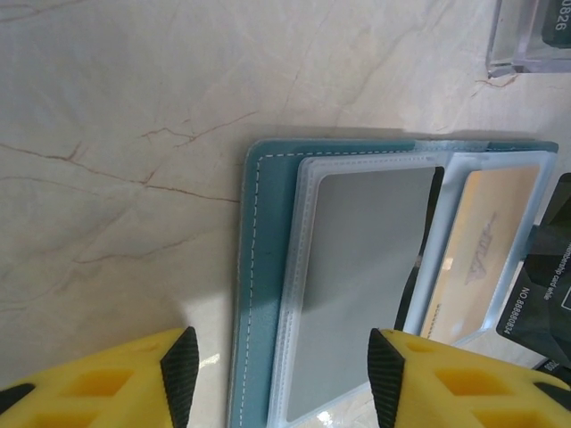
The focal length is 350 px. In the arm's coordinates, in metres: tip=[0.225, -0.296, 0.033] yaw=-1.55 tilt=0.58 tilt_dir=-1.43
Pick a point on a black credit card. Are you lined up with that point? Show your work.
Black credit card: at (539, 299)
Where the gripper would land: (265, 328)
Error right in the image ≈ 0.139 m
Error up in the image ≈ -0.034 m, after correcting for the viewing angle (in raw pixels, the point is above the landing spot)
Image right, in the arm's axes = (cos(yaw), sin(yaw)) = (cos(-1.55), sin(-1.55)) = (0.021, -1.000)
Image up, in the arm's axes = (-sin(yaw), cos(yaw)) = (1.000, 0.021)
Move = error right × image right + error up × image up = 0.139 × (0.021, -1.000) + (-0.034) × (1.000, 0.021) = (-0.031, -0.140) m
Target = tip + move = (0.225, -0.296) + (-0.031, -0.140) = (0.194, -0.436) m
Distance to move = √((-0.031)² + (-0.140)²) = 0.143 m
Lined up (within 0.02 m)? 0.143 ≥ 0.02, so no
